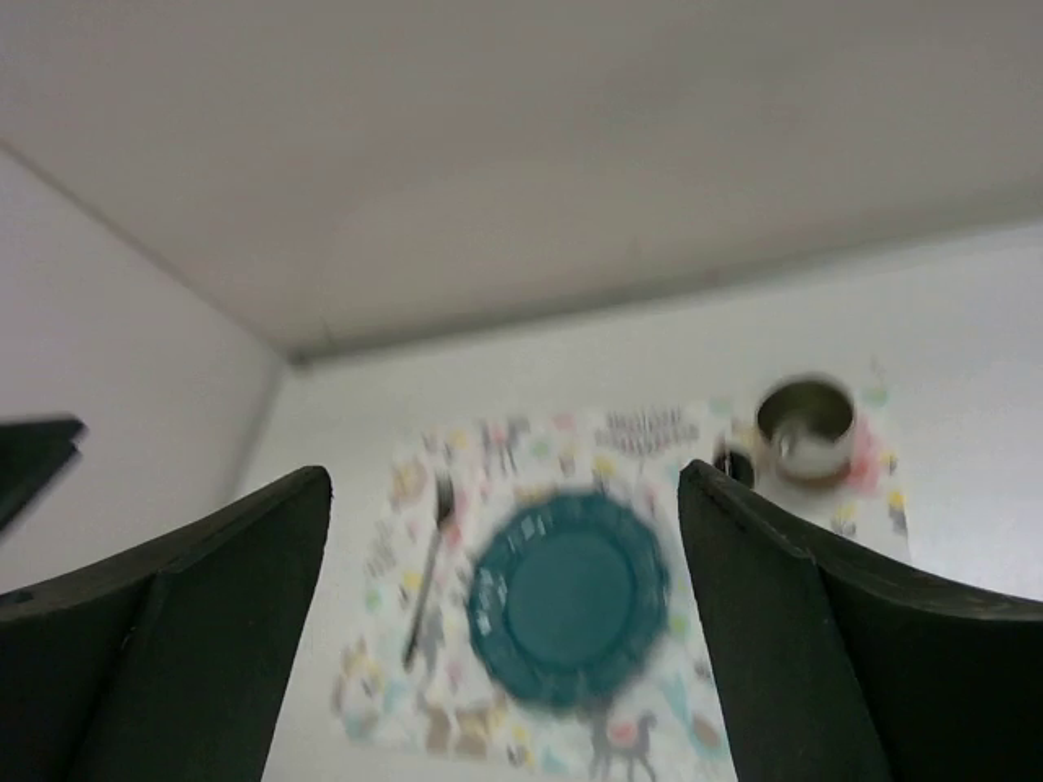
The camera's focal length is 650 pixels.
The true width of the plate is 20.4 cm.
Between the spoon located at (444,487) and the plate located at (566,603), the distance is 23.4 cm.
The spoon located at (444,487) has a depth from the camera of 79.2 cm.
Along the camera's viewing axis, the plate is 62.7 cm out.
